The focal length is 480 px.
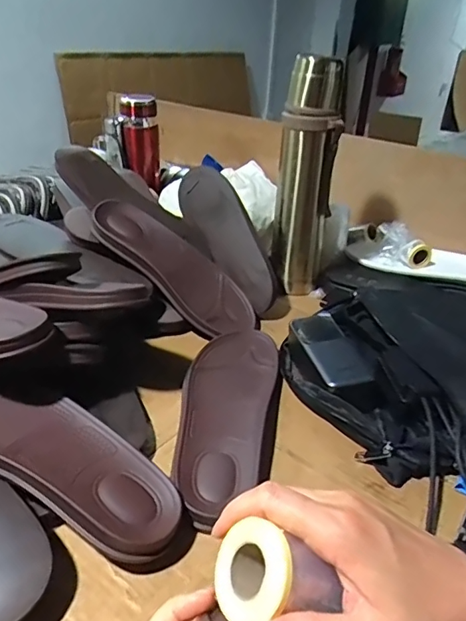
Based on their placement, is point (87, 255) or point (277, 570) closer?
point (277, 570)

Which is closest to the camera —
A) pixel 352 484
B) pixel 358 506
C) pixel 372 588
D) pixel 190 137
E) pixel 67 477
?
pixel 372 588

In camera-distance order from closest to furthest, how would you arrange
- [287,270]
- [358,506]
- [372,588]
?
[372,588]
[358,506]
[287,270]

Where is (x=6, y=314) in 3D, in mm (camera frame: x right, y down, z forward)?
(-210, 4, 447)

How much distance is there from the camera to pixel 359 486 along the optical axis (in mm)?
442

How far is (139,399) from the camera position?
1.668ft

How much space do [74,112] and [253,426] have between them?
2.051 meters

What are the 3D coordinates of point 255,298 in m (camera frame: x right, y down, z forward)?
(0.032, -0.017, 0.673)

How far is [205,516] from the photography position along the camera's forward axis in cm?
38.8

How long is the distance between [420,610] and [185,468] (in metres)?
0.234

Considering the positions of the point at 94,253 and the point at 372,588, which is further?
the point at 94,253

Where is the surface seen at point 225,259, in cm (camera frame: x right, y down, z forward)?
(-1.1, -7.5, 70.2)

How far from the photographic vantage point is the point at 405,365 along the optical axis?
503mm

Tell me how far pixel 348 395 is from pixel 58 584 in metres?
0.323

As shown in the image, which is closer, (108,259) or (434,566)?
(434,566)

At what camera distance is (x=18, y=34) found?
81.67 inches

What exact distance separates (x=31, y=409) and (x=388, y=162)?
648 mm

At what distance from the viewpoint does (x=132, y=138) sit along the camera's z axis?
2.996ft

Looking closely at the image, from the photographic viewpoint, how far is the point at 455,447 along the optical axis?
0.444 metres

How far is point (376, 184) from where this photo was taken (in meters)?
0.828

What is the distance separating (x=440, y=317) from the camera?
0.617 metres

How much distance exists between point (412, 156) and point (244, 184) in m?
0.273

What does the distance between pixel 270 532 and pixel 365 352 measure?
0.389m
